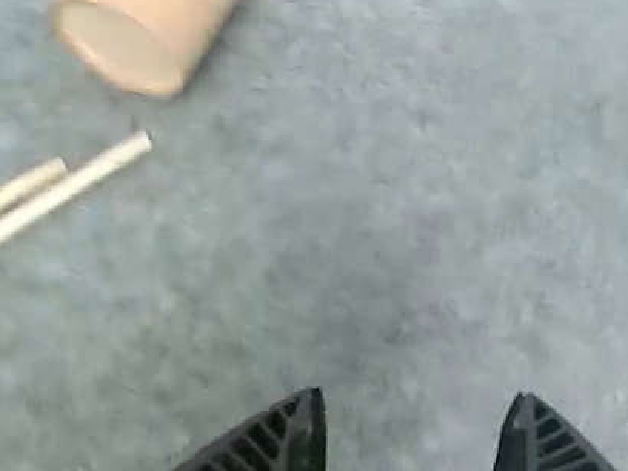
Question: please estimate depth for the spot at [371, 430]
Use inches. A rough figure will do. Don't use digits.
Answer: Eleven inches.

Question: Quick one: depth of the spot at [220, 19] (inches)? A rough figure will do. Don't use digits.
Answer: Twelve inches.

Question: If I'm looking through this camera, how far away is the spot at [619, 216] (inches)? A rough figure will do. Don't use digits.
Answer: Fourteen inches.

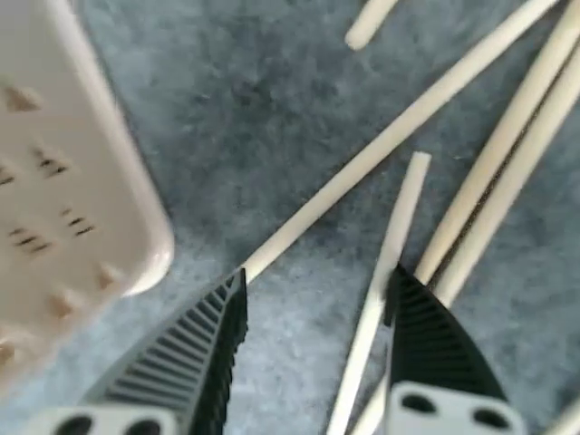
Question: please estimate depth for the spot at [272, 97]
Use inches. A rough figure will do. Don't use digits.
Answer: Five inches.

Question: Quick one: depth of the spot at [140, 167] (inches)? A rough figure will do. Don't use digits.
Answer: Five inches.

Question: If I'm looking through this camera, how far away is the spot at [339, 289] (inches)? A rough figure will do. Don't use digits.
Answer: Five inches.

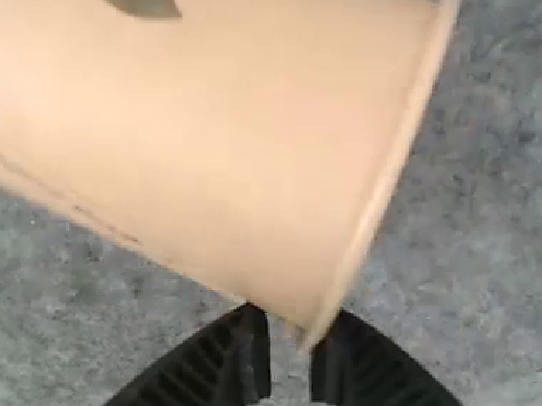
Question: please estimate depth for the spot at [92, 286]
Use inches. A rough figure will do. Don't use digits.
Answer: Seven inches.

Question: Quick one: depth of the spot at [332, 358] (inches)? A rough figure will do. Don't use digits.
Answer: Five inches.

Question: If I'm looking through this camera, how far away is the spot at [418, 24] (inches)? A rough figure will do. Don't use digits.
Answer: Four inches.

